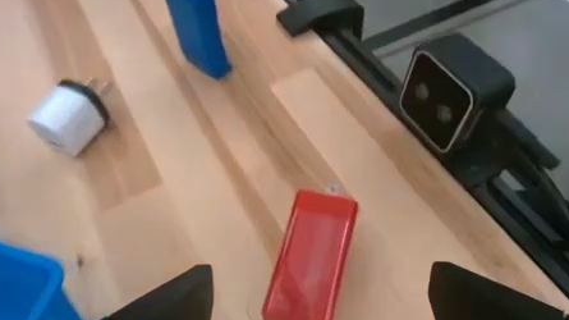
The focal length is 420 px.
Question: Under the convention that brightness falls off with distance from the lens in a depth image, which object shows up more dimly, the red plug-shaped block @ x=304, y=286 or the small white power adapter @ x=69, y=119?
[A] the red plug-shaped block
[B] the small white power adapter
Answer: [B]

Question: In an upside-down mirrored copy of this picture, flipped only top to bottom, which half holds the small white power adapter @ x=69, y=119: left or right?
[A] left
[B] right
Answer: [A]

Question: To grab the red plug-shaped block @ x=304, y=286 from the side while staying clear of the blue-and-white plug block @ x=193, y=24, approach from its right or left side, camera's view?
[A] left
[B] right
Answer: [B]

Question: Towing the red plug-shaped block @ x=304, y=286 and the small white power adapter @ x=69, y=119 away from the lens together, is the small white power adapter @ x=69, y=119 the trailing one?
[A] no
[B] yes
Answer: [A]

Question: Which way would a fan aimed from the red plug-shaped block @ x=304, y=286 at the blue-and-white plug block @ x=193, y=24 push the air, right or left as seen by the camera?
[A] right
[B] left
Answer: [B]

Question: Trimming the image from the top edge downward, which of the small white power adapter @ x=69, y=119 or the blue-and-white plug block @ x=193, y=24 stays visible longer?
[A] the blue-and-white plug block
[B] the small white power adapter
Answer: [B]

